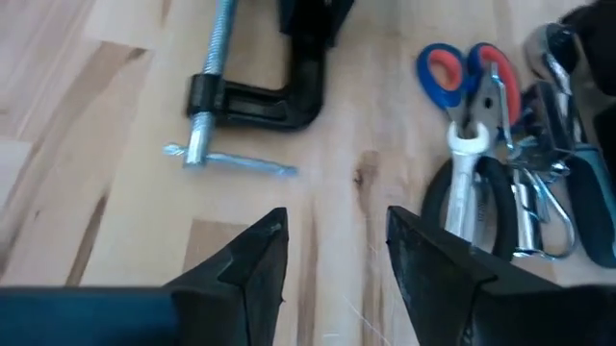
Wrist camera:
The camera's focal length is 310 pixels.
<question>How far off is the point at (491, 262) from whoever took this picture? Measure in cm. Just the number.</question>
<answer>6.6</answer>
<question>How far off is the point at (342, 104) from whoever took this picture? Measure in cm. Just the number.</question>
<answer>21.4</answer>
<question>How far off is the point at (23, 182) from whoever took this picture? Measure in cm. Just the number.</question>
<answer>15.7</answer>
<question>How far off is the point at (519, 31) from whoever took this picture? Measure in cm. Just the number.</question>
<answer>28.3</answer>
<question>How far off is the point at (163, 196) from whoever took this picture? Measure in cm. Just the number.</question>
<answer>16.9</answer>
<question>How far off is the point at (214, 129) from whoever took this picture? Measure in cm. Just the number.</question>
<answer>18.8</answer>
